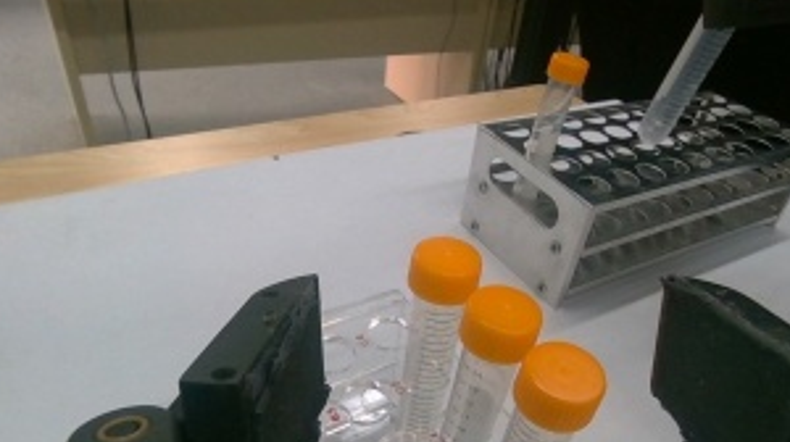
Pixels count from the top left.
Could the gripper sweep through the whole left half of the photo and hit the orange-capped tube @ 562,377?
No.

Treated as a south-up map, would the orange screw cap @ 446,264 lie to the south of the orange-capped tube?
Yes.

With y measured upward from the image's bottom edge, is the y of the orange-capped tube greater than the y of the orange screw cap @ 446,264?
No.

